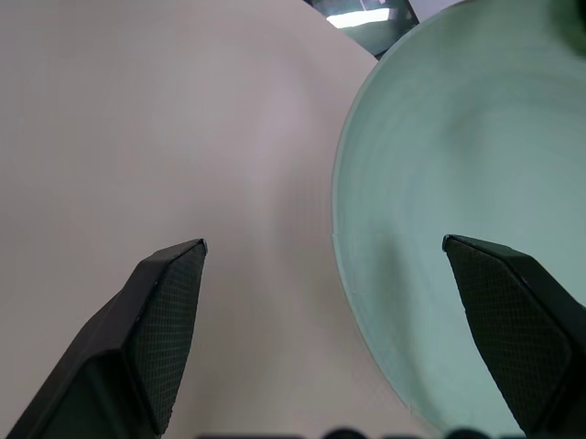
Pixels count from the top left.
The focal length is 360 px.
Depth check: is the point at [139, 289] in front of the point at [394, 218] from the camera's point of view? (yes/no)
Yes
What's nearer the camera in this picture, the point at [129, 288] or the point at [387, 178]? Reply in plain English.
That would be the point at [129, 288].
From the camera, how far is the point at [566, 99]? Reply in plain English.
I'd estimate 5.8 inches.
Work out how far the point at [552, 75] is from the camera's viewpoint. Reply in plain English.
5.7 inches or so.
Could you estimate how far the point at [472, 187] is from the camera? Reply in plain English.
It's about 5.6 inches away.
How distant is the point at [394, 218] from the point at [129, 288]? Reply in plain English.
Approximately 3.8 inches.
